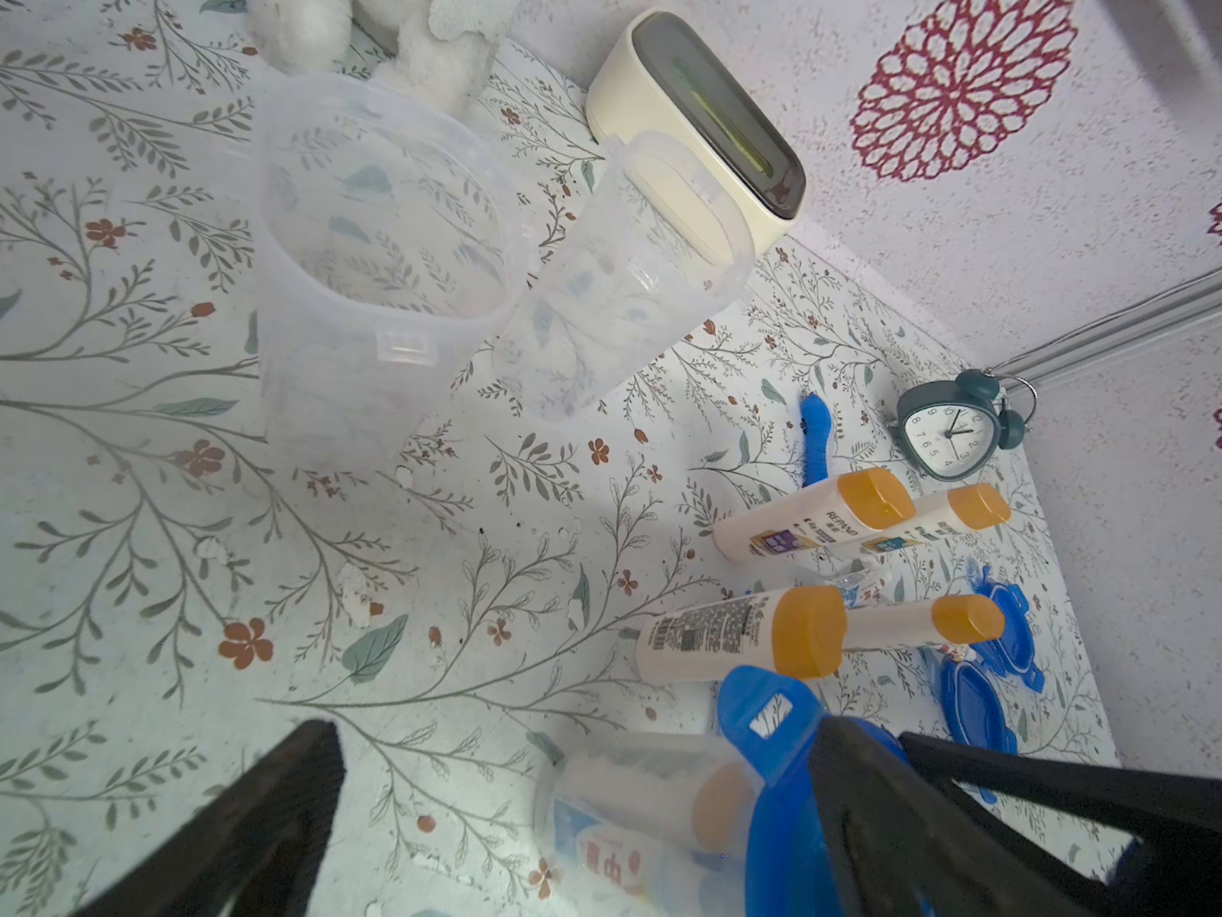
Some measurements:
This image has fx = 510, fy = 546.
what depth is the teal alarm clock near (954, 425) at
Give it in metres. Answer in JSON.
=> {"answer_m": 0.507}
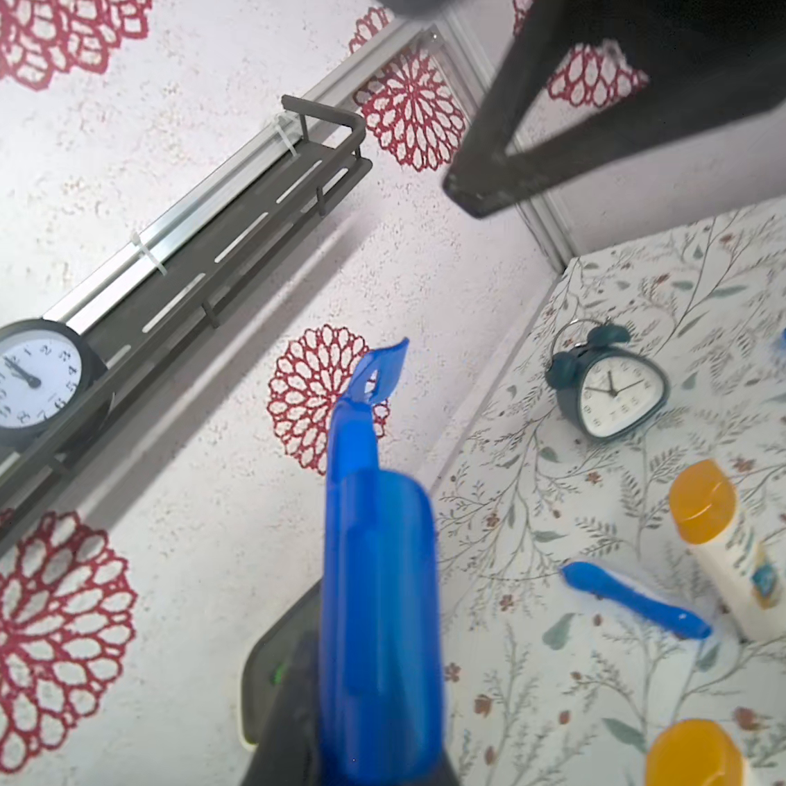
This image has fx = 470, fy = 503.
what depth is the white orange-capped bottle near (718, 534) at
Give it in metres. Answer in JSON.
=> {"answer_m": 0.252}
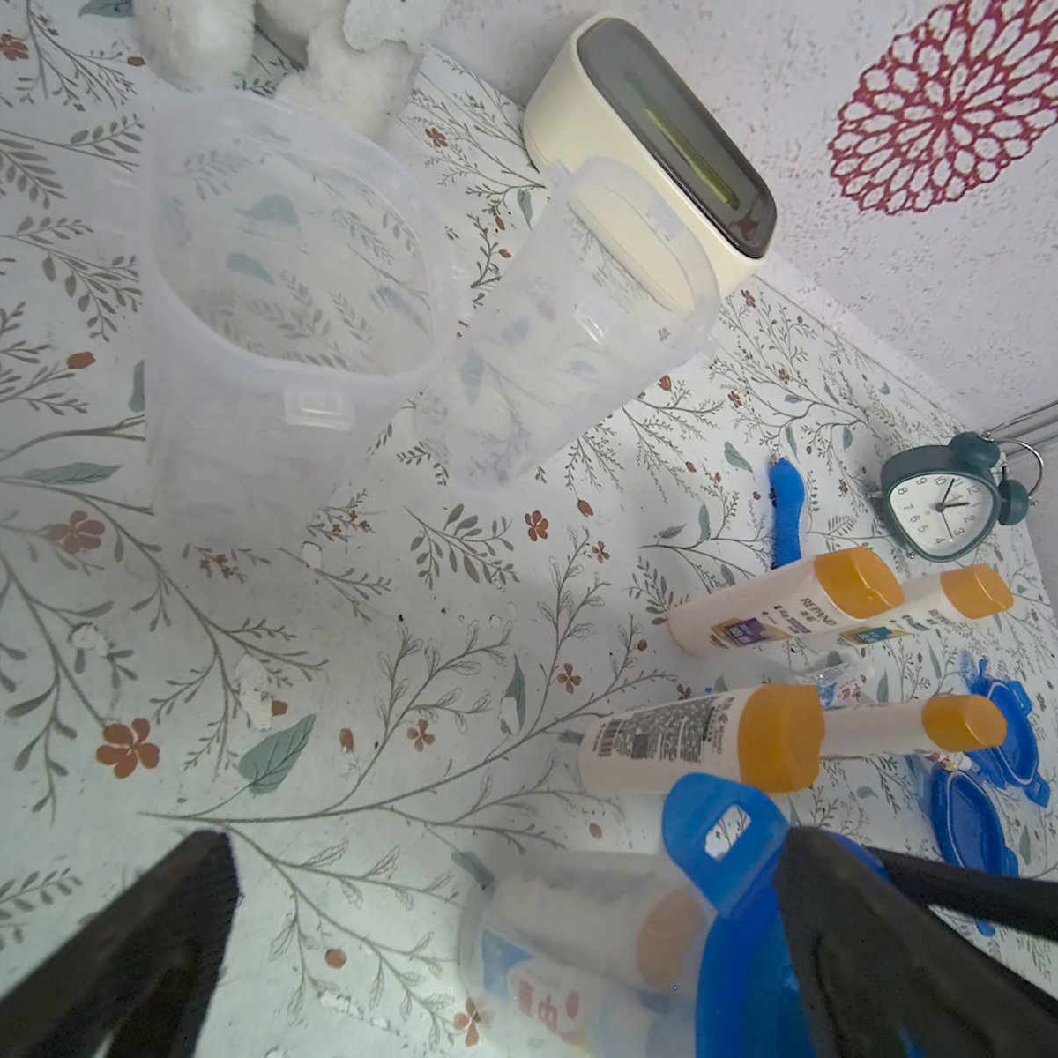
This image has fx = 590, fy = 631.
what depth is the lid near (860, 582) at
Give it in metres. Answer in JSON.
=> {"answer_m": 0.280}
